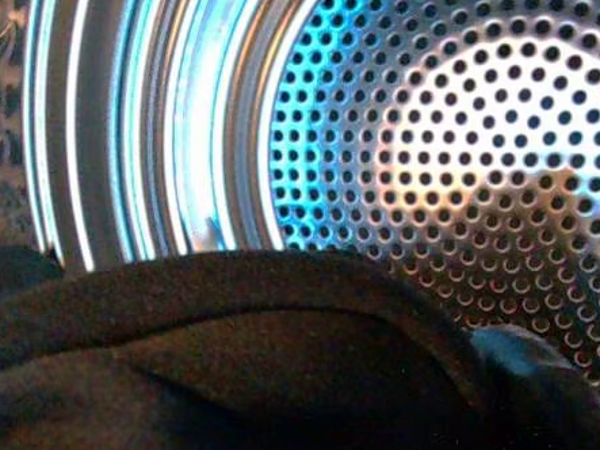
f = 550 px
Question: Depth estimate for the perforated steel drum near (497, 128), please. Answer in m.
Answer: Around 0.349 m

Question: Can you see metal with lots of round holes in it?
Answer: Yes, there's a shiny metal surface covered in round holes.

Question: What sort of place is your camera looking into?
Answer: It's looking into a round metal drum, like the inside of a washing machine or dryer.

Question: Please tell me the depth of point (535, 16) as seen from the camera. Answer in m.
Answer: Around 0.330 m

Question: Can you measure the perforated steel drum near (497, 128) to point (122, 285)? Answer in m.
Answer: Around 0.327 m

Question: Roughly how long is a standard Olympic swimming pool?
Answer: An Olympic swimming pool is 50 metres long.

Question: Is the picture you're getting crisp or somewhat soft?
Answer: It's somewhat soft and grainy, with bright glare on the shiny metal.

